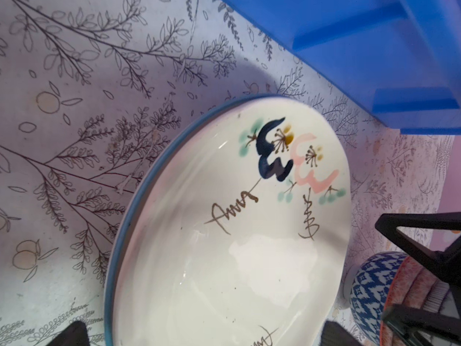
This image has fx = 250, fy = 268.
| left or right from the fingertips to the cream plate at pixel [227, 266] | right |
| axial distance tip to the cream plate at pixel [227, 266] | 6.1 cm |
